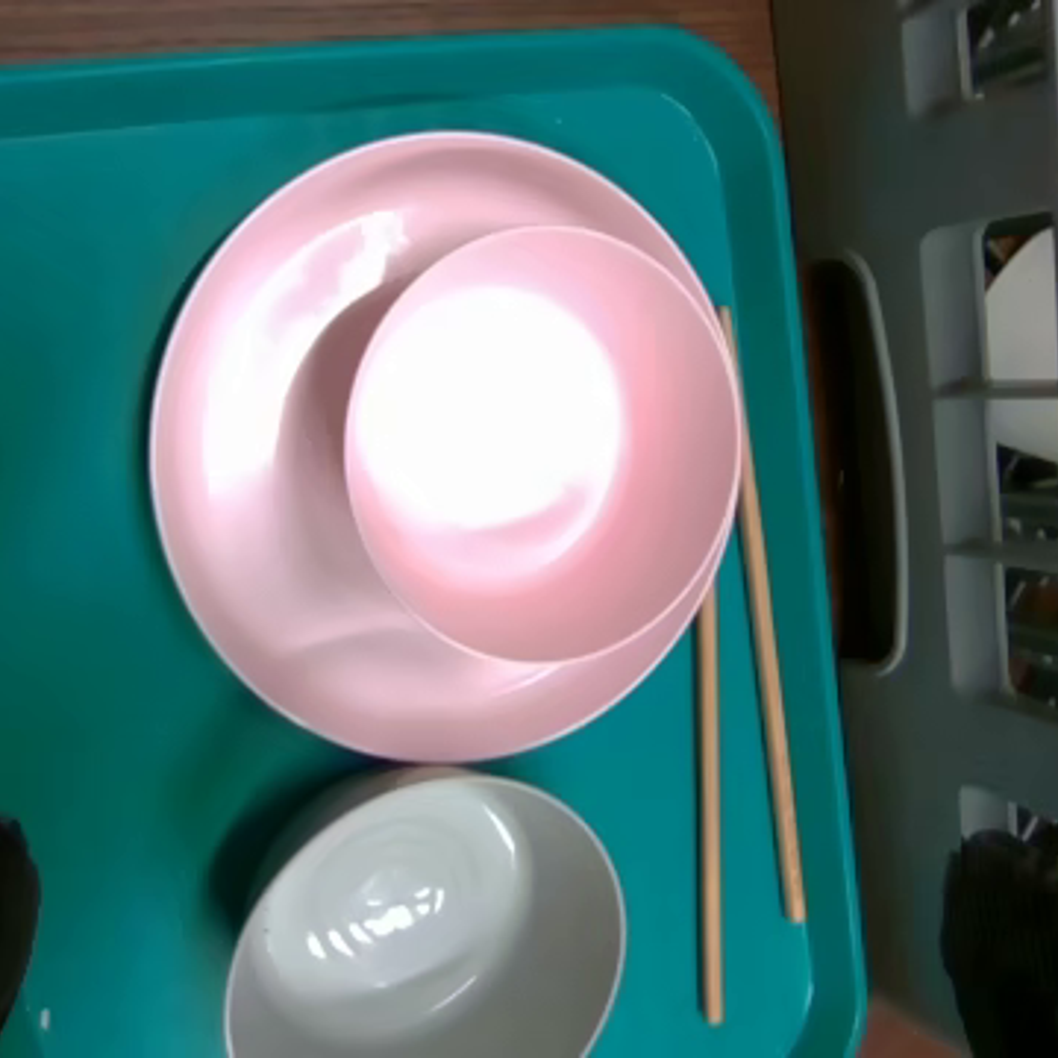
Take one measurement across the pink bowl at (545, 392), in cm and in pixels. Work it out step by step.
True span: about 12.0 cm
Edges: (542, 227), (542, 662)
Apparent span = 662 - 227 = 435 px
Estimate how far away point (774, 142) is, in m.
0.316
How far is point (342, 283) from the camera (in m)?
0.273
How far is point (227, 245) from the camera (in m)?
0.250
